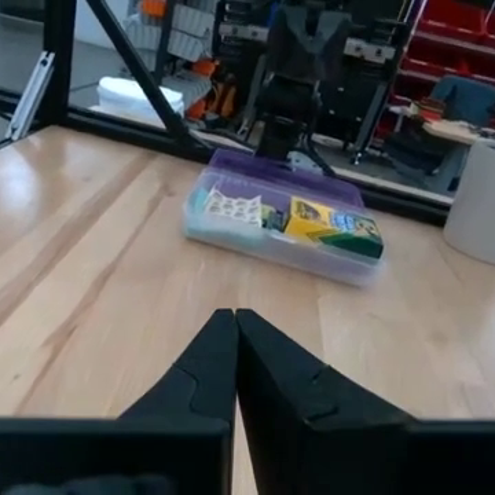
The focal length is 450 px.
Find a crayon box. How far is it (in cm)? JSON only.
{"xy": [332, 226], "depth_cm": 45.5}
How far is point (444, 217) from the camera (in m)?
0.665
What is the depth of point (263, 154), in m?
0.666
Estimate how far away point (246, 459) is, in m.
0.256
